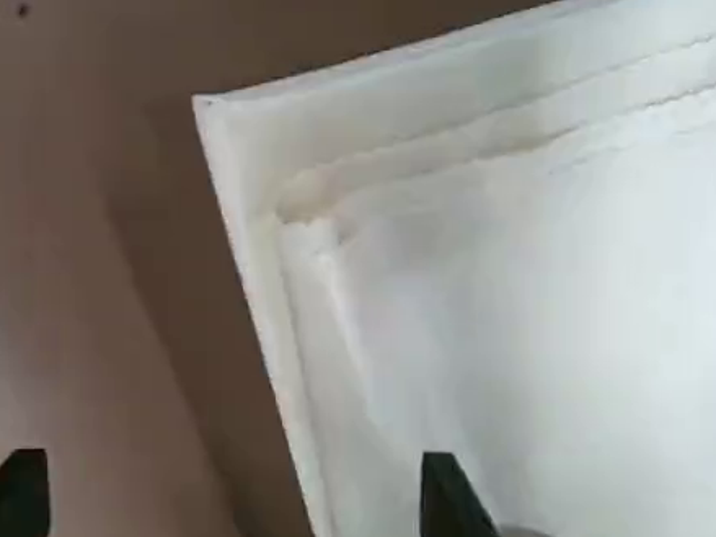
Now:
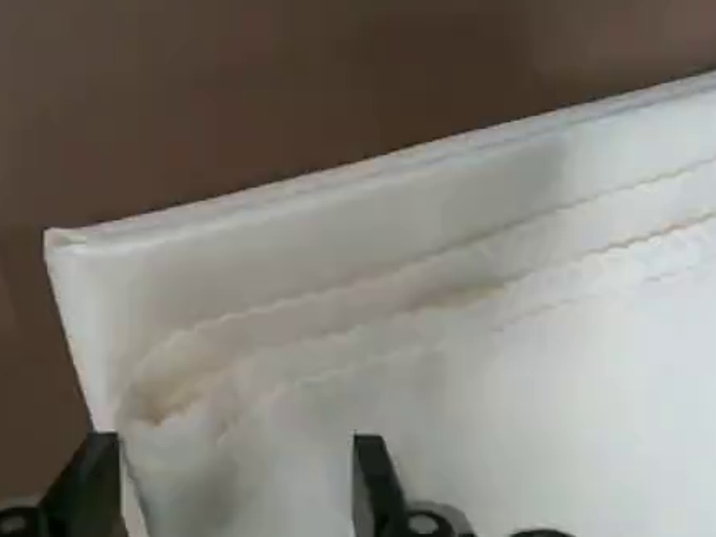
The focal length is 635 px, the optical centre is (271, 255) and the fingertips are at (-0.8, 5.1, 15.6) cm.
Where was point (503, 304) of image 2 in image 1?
[561, 151]
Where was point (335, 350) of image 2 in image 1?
[425, 186]
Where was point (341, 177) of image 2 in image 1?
[426, 48]
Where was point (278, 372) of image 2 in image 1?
[380, 204]
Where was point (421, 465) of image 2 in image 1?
[501, 285]
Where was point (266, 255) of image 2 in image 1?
[368, 112]
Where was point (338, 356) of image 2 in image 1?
[427, 192]
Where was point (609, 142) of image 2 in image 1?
[642, 16]
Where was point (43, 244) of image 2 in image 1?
[191, 107]
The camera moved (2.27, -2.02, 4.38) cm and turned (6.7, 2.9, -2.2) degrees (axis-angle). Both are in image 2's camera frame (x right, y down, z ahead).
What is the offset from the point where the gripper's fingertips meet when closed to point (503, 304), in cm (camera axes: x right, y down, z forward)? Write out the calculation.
Match in image 1: (561, 151)
Lens distortion: small
Without the rotation = (561, 151) rotated by (-6.7, -2.9, 2.2) degrees = (522, 238)
Disparity in y = 238 − 304 = -66 px
Pixels from centre = 238 − 255 = -17 px
Depth = (focal length × move down − pixels from centre × move ahead) / disparity = (635 × (-2.02) − (-17) × 4.38) / (-66) = (-1282.7 − (-74.46)) / (-66) = -1208.24 / (-66) = 18.3 cm
Right of the camera = (x − centre x) × depth / focal length = (503 − 271) × 18.3 / 635 = 6.7 cm
Down from the camera = (y − centre y) × depth / focal length = (304 − 255) × 18.3 / 635 = 1.4 cm
Offset = (right, down, depth) − fingertips = (6.7, 1.4, 18.3) − (-0.8, 5.1, 15.6) = (7.5, -3.7, 2.7) cm
Between the fingers? no
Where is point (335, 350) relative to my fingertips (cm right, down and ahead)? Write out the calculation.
Match in image 1: (425, 186)
Lens distortion: small
Without the rotation = (425, 186) rotated by (-6.7, -2.9, 2.2) degrees = (392, 266)
Disparity in y = 266 − 350 = -84 px
Pixels from centre = 266 − 255 = 11 px
Depth = (focal length × move down − pixels from centre × move ahead) / disparity = (635 × (-2.02) − 11 × 4.38) / (-84) = (-1282.7 − 48.18) / (-84) = -1330.88 / (-84) = 15.8 cm
Right of the camera = (x − centre x) × depth / focal length = (335 − 271) × 15.8 / 635 = 1.6 cm
Down from the camera = (y − centre y) × depth / focal length = (350 − 255) × 15.8 / 635 = 2.4 cm
Offset = (right, down, depth) − fingertips = (1.6, 2.4, 15.8) − (-0.8, 5.1, 15.6) = (2.4, -2.7, 0.2) cm
Between the fingers? no
